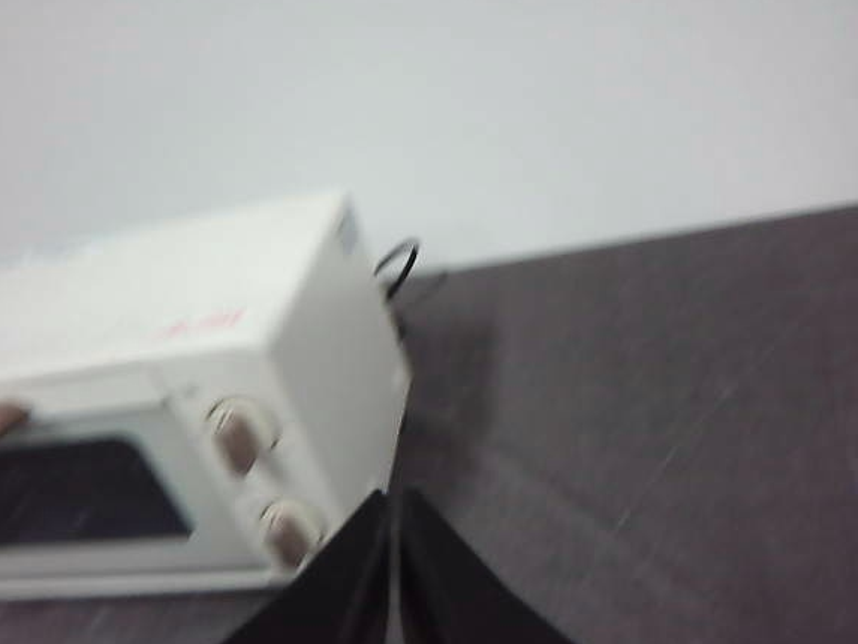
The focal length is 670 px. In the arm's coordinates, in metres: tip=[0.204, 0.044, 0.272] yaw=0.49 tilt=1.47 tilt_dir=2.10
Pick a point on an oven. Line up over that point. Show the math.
Oven: pixel (156, 397)
Spot straight below the gripper: below the image
Gap right in the image ≈ -0.140 m
Gap up in the image ≈ 0.192 m
Image right, in the arm's axes = (cos(yaw), sin(yaw)) = (cos(0.49), sin(0.49)) = (0.882, 0.471)
Image up, in the arm's axes = (-sin(yaw), cos(yaw)) = (-0.471, 0.882)
Move = gap right × image right + gap up × image up = -0.140 × (0.882, 0.471) + 0.192 × (-0.471, 0.882) = (-0.214, 0.103) m
Goal = tip + move = (0.204, 0.044) + (-0.214, 0.103) = (-0.010, 0.147) m
Distance to move = √((-0.214)² + 0.103²) = 0.237 m
Lined up already (within 0.02 m)? 0.237 ≥ 0.02, so no
